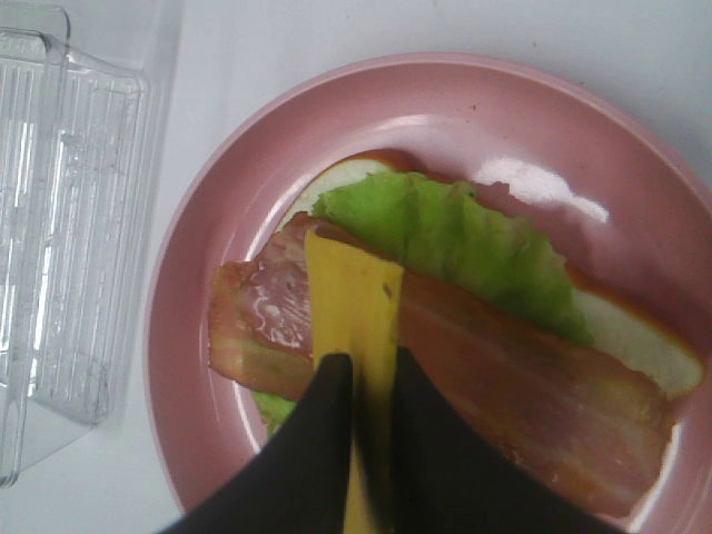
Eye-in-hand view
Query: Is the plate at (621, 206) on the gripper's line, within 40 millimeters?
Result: no
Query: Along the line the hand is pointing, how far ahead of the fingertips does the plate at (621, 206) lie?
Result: It's 0.055 meters.
